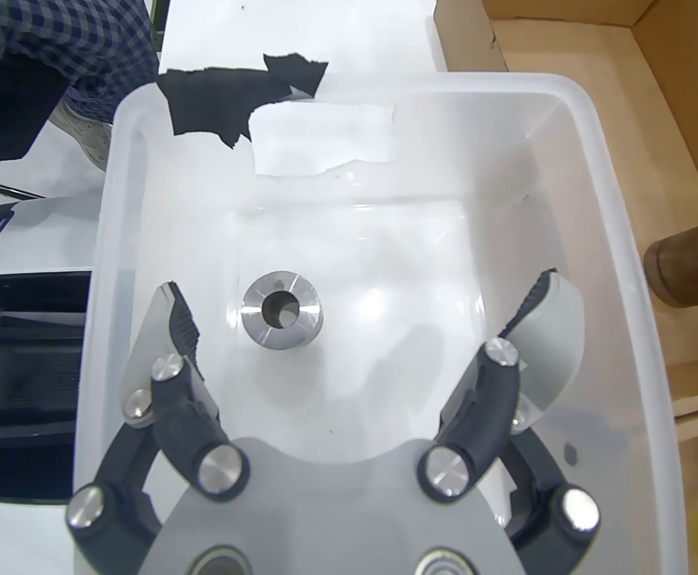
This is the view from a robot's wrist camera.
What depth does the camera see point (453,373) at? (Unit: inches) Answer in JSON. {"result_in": 7.7}
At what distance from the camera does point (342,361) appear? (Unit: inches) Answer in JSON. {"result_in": 7.6}
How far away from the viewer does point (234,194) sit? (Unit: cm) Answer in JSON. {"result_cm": 20.0}
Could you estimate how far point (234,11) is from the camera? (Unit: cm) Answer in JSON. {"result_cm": 24.0}
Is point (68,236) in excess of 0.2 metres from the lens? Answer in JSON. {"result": true}
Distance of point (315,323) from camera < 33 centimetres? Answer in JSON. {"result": true}
